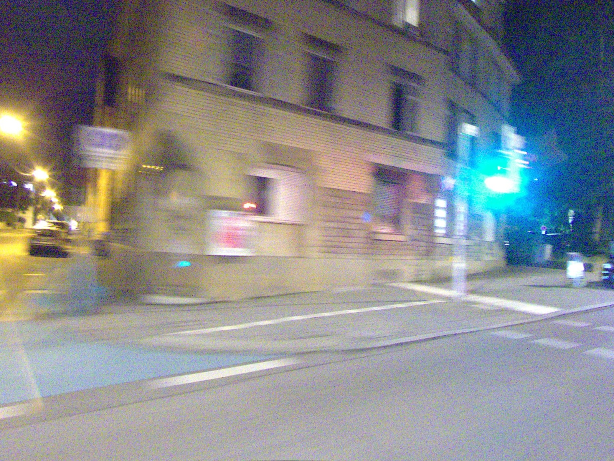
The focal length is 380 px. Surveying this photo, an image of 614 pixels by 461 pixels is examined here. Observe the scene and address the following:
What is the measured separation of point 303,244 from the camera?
10422mm

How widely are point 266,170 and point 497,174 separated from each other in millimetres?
5504

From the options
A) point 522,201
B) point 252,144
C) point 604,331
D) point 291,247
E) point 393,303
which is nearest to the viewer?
point 604,331

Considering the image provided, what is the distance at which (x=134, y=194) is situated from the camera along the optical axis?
449 inches

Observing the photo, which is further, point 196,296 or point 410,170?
point 410,170

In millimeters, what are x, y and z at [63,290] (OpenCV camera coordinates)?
(-6323, 1502, 9537)

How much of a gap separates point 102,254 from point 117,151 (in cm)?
1471

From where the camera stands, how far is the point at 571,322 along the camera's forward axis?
7336 millimetres

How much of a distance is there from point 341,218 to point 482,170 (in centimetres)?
963

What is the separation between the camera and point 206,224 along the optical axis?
8.85m

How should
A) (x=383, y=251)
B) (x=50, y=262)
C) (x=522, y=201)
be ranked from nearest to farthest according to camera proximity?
(x=383, y=251)
(x=50, y=262)
(x=522, y=201)

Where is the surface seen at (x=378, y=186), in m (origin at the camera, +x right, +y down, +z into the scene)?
(2.35, -1.38, 12.63)

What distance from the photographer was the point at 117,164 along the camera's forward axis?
769cm

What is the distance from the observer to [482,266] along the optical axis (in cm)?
1752

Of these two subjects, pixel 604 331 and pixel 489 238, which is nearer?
pixel 604 331

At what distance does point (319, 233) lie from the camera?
10.6 metres

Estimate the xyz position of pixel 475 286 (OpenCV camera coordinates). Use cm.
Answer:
(515, 165, 1179)

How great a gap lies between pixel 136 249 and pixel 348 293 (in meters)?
5.82

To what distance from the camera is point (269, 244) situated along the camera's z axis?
391 inches

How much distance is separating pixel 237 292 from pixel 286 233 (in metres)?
2.07

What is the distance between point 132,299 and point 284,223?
13.7 ft

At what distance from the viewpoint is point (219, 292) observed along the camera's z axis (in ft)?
29.3
